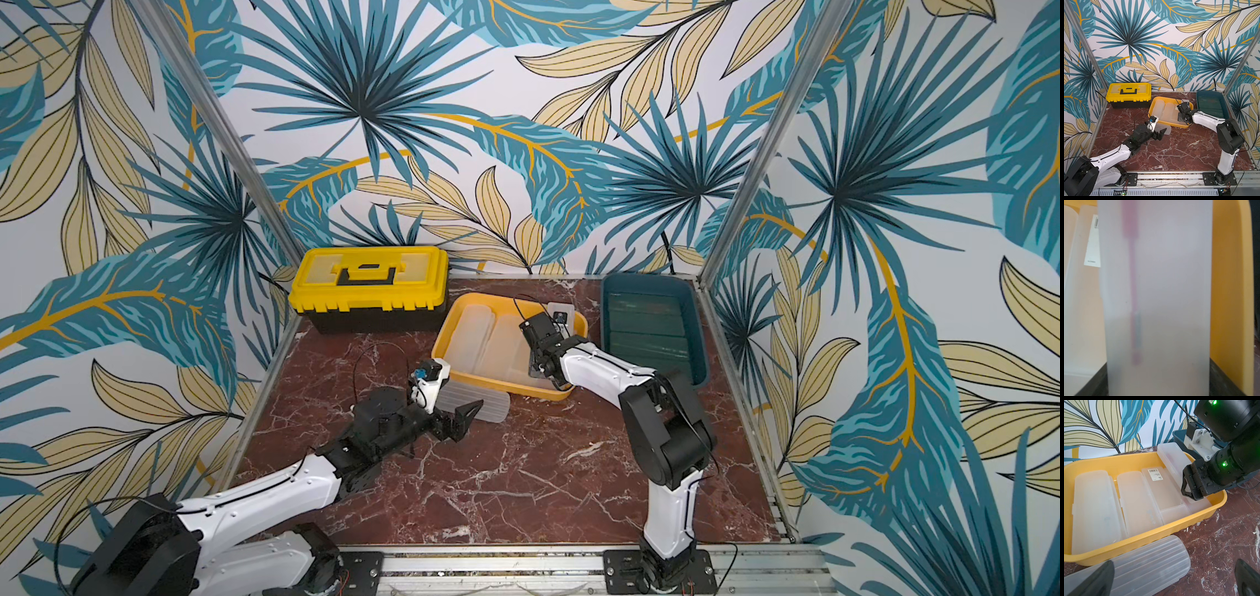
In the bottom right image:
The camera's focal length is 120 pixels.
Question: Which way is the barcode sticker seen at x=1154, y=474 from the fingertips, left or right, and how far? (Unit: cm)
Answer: Left 5.9 centimeters.

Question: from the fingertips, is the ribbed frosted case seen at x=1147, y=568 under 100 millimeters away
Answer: Nope.

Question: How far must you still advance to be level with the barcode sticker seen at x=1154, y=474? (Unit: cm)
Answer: ~30.0 centimeters.

